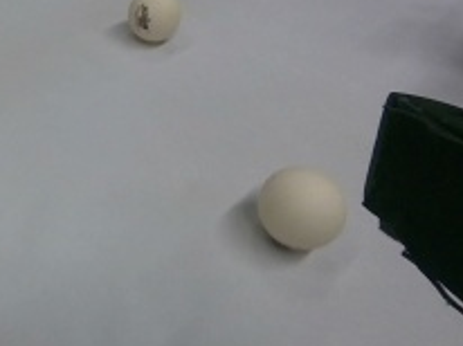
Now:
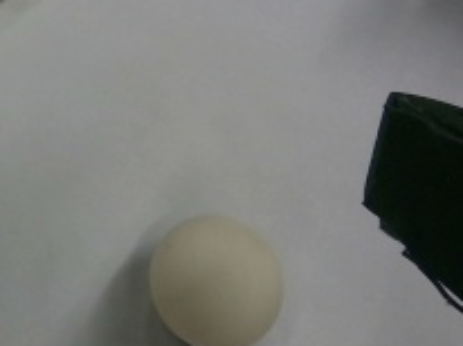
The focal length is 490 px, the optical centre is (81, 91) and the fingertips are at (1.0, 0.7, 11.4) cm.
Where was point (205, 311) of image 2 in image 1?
[291, 211]
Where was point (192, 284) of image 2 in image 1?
[280, 197]
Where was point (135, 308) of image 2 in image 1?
[242, 229]
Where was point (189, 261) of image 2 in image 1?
[283, 183]
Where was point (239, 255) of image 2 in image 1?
[315, 181]
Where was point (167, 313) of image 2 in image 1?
[266, 221]
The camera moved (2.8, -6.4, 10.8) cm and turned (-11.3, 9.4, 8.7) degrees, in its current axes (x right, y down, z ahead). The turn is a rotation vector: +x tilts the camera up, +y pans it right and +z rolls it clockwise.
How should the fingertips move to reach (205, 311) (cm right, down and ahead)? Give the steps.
In image 1: (291, 211)
Lens distortion: small
With the camera's turn undone = (291, 211) rotated by (11.3, -9.4, -8.7) degrees = (205, 84)
Disparity in y = 84 - 311 = -227 px
Pixels from centre = 84 - 91 = -7 px
Depth = (focal length * move down - pixels from centre * move ahead) / disparity = (490 * (-6.4) - (-7) * 10.8) / (-227) = (-3136 - (-75.6)) / (-227) = -3060.4 / (-227) = 13.5 cm
Right of the camera = (x - centre x) * depth / focal length = (205 - 81) * 13.5 / 490 = 3.4 cm
Down from the camera = (y - centre y) * depth / focal length = (311 - 91) * 13.5 / 490 = 6.1 cm
From the fingertips = (right, down, depth) - fingertips = (3.4, 6.1, 13.5) - (1.0, 0.7, 11.4) = (2.4, 5.4, 2.1) cm
Is that point where the fingertips would close? no
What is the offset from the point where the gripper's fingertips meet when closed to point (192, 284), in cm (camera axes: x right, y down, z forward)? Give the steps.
In image 1: (280, 197)
Lens distortion: small
With the camera's turn undone = (280, 197) rotated by (11.3, -9.4, -8.7) degrees = (195, 73)
Disparity in y = 73 - 284 = -211 px
Pixels from centre = 73 - 91 = -18 px
Depth = (focal length * move down - pixels from centre * move ahead) / disparity = (490 * (-6.4) - (-18) * 10.8) / (-211) = (-3136 - (-194.4)) / (-211) = -2941.6 / (-211) = 13.9 cm
Right of the camera = (x - centre x) * depth / focal length = (192 - 81) * 13.9 / 490 = 3.1 cm
Down from the camera = (y - centre y) * depth / focal length = (284 - 91) * 13.9 / 490 = 5.5 cm
From the fingertips = (right, down, depth) - fingertips = (3.1, 5.5, 13.9) - (1.0, 0.7, 11.4) = (2.1, 4.8, 2.5) cm
Is that point where the fingertips would close? no
